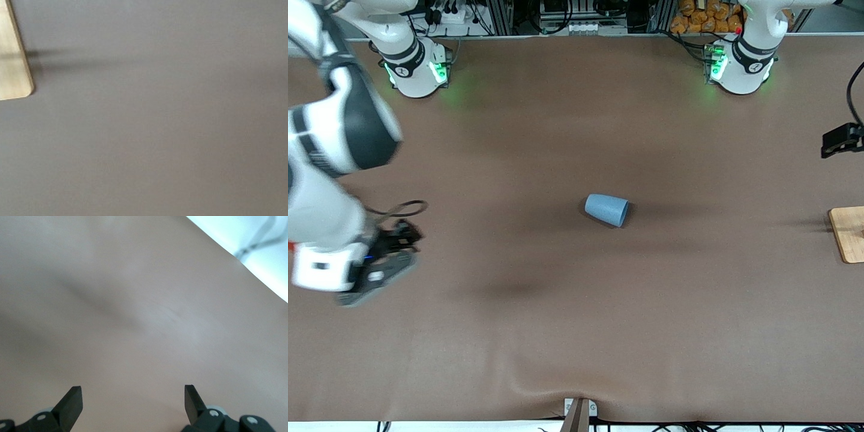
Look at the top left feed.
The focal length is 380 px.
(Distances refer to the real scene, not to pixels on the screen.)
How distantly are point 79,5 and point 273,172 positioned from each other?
1.319 ft

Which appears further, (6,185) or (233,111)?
(6,185)

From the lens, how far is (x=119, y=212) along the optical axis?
66.7 centimetres

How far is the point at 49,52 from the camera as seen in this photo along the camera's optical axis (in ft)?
1.90

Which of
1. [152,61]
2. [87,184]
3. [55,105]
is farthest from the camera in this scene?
[87,184]

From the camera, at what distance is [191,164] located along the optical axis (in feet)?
2.03

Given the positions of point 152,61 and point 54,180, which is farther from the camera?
point 54,180

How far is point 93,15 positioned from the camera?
0.55 metres

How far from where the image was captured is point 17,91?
595mm

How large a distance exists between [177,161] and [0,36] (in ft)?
1.07

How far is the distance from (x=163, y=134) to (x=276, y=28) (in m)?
0.24

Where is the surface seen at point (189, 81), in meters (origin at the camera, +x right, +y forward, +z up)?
(0.069, 0.569, 0.041)

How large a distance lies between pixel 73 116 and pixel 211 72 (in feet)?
0.75

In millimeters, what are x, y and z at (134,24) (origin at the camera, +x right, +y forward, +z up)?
(-12, 550, 120)

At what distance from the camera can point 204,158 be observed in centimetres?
61.2

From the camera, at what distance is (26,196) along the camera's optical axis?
0.68 m

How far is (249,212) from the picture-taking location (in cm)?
63.8

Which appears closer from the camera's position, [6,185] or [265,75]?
[265,75]

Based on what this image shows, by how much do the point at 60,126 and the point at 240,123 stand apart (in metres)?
0.28

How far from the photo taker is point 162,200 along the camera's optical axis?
649 millimetres

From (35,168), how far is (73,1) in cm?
28.5

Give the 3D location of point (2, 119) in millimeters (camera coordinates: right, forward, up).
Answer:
(-222, 629, -18)

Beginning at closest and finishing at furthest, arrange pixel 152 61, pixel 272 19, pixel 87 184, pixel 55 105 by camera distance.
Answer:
pixel 272 19
pixel 152 61
pixel 55 105
pixel 87 184
